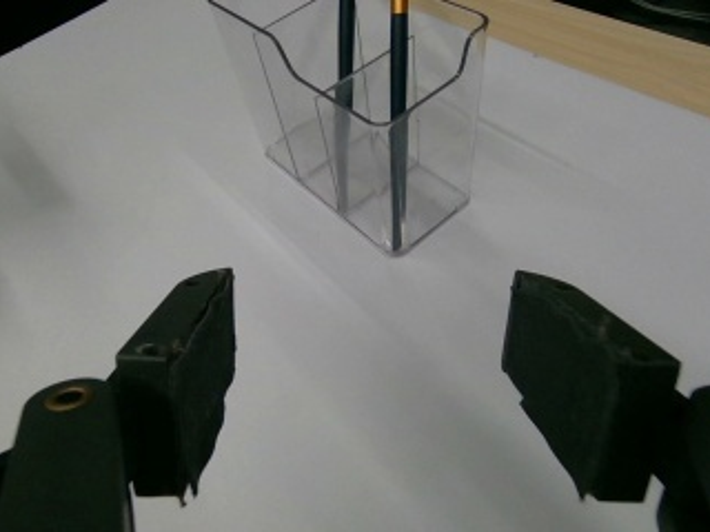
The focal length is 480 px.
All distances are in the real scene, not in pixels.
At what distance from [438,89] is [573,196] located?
111mm

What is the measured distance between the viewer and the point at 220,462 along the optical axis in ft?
0.673

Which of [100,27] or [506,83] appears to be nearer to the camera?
[506,83]

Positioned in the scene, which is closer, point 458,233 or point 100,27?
point 458,233

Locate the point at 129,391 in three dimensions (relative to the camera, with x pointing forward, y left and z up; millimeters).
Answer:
(65, 31, -17)

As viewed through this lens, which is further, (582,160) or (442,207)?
(582,160)

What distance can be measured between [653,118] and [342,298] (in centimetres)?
20.9

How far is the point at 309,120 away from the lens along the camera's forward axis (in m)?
0.225

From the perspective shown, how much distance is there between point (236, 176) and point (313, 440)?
0.179m

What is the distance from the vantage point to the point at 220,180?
308 mm

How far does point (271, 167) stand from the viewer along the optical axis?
1.011 feet

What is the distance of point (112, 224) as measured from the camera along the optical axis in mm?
300

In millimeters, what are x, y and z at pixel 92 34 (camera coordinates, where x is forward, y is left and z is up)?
(451, 256, 226)

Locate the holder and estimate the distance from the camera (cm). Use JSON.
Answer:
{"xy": [369, 134], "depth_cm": 18.9}

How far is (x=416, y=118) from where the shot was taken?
0.190m

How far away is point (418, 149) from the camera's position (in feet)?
0.669

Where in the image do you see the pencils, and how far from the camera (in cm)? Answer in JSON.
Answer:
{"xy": [402, 125], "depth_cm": 18.6}

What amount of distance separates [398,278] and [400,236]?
21 mm

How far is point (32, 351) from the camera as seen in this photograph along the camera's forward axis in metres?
0.254
